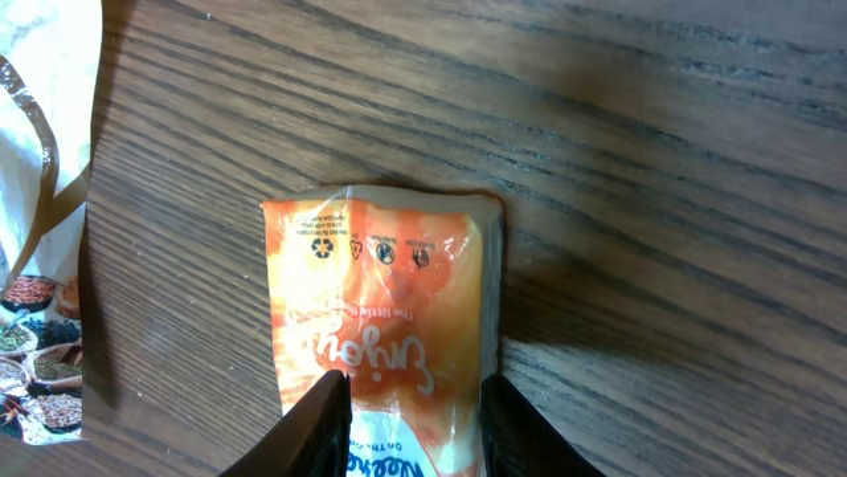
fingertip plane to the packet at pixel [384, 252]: 0.4 in
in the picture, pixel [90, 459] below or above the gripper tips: below
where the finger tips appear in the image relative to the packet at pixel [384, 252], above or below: below
